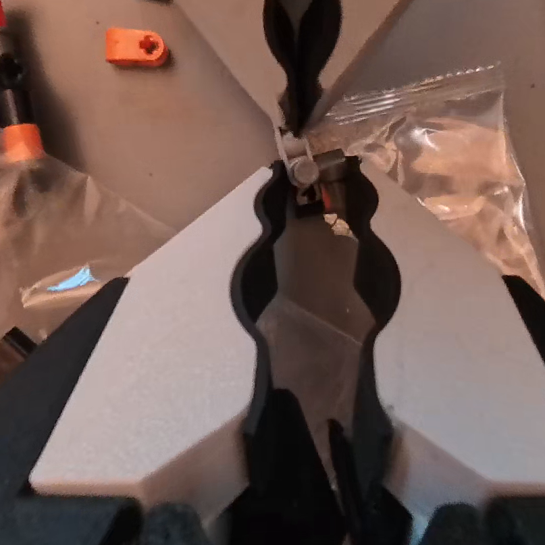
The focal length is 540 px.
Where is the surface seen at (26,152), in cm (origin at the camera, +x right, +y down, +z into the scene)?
(-5.4, -2.8, 12.6)

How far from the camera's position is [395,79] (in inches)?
5.88

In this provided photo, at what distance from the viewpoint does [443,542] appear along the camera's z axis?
5.8 centimetres

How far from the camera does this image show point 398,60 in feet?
0.49

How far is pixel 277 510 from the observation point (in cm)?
11.1

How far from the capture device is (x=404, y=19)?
0.15 meters

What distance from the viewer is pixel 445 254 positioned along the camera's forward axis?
9.7 centimetres

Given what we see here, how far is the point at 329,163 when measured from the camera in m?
0.14

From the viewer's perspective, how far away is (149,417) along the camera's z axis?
0.243 ft

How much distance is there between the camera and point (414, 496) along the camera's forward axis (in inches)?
2.83
